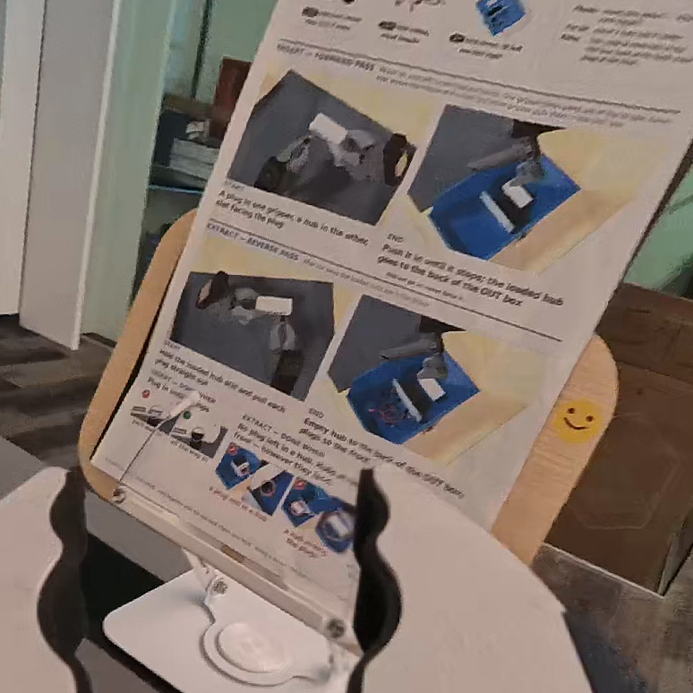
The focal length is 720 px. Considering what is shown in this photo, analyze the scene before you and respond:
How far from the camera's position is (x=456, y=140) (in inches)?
19.26

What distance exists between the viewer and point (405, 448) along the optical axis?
457 millimetres

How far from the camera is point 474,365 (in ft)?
1.485

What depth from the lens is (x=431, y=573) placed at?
9.7 centimetres

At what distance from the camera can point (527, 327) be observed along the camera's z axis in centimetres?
44.6
